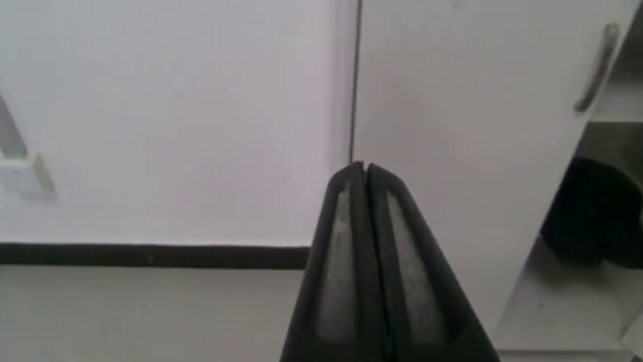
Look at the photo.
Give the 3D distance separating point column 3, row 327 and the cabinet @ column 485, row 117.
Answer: About 1000 mm, straight-line.
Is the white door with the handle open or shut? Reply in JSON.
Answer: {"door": "open"}
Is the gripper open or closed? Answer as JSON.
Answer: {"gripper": "closed"}
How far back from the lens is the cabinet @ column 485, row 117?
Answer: I'd estimate 540 mm.
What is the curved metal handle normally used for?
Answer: It is used for pulling a door open or shut.
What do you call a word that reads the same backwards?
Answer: A word that reads the same backwards is called a palindrome.
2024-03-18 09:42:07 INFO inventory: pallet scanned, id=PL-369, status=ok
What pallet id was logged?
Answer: The id is PL-369.
